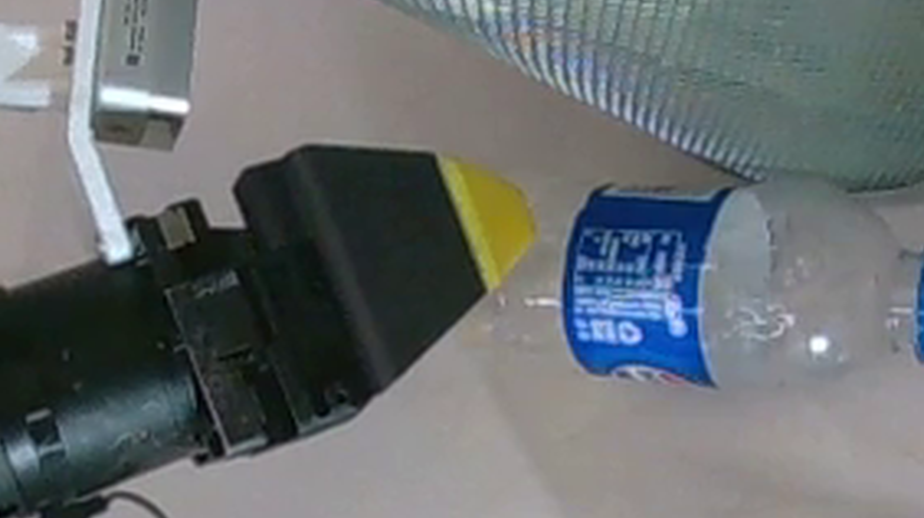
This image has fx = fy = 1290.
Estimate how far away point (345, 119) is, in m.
0.52
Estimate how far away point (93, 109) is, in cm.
31.9
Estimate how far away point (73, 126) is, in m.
0.32
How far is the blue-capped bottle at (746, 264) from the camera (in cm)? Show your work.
Physical size ≈ 5.4 cm
Edge pixels: (742, 187), (754, 386)
Apparent size = √((754 − 742)² + (386 − 187)²) = 199 px
Distance = focal length × physical size ÷ apparent size = 1290 × 5.4 ÷ 199 = 35.0 cm
